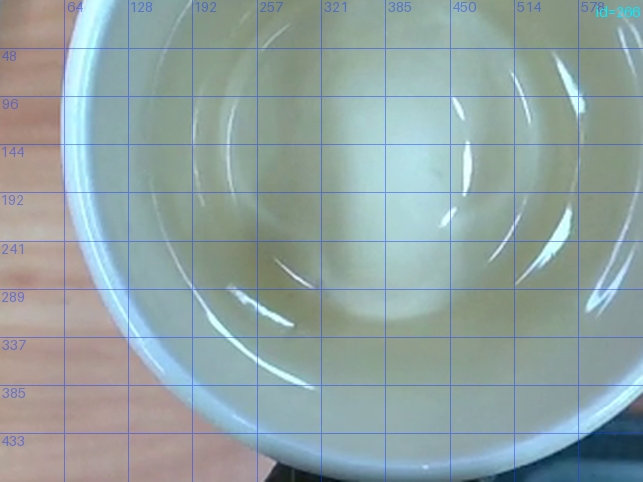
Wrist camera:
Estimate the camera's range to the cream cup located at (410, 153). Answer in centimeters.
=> I'd say 13.8 centimeters.
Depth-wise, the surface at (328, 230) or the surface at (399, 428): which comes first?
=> That's the surface at (399, 428).
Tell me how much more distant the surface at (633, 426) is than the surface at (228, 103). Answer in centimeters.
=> Around 11.4 centimeters deeper.
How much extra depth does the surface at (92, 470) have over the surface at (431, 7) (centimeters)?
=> Depth difference is 14.2 centimeters.
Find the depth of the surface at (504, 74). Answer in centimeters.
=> Maybe 13.4 centimeters.
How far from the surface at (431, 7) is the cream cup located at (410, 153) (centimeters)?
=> Just about 2.3 centimeters.
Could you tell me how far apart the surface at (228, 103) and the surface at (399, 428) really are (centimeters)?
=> About 5.9 centimeters, straight-line.
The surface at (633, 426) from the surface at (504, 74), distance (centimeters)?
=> roughly 15.9 centimeters
